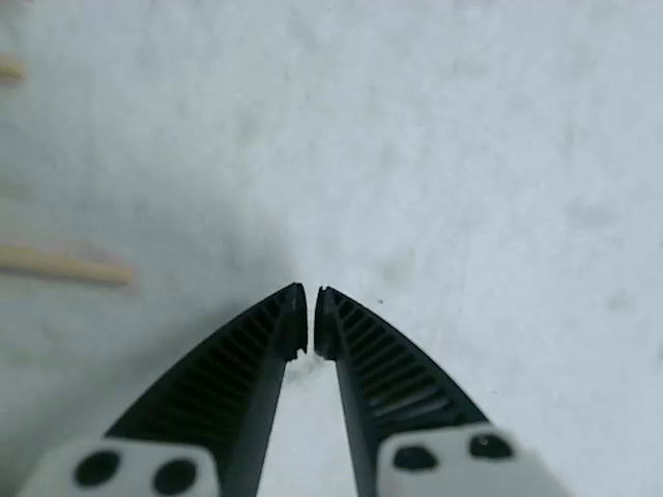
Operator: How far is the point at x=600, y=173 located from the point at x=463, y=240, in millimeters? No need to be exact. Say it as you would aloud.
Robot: sixty-one millimetres
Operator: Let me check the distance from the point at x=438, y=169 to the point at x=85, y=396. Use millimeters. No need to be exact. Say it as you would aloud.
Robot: one hundred eighteen millimetres
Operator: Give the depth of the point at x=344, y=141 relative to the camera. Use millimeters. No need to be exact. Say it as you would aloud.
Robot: one hundred thirty-nine millimetres
